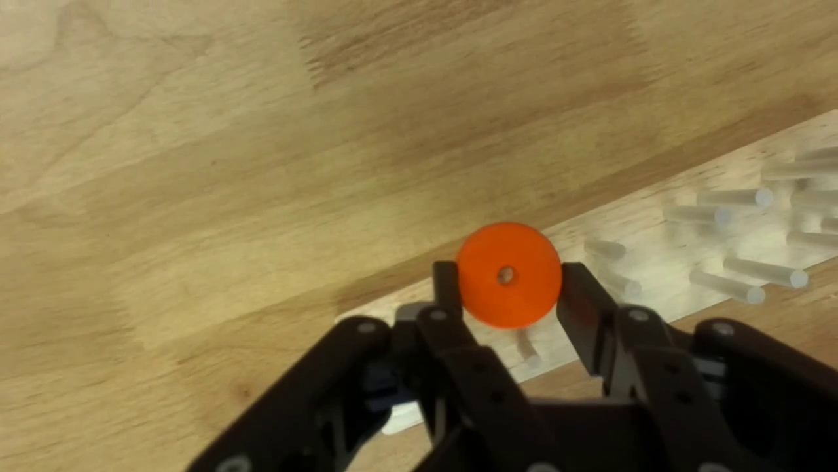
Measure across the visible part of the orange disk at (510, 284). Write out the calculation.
Physical span ≈ 3.5 cm
Edges: (503, 223), (516, 328)
Apparent span = √((516 - 503)² + (328 - 223)²) = 106 px
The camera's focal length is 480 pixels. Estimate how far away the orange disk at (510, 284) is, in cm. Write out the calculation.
Distance = focal length · physical span / apparent span = 480 · 3.5 / 106 = 15.8 cm
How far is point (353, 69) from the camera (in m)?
0.199
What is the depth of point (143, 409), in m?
0.209
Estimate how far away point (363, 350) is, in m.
0.109
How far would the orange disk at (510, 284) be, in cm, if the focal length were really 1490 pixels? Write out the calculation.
Distance = focal length · physical span / apparent span = 1490 · 3.5 / 106 = 49.2 cm
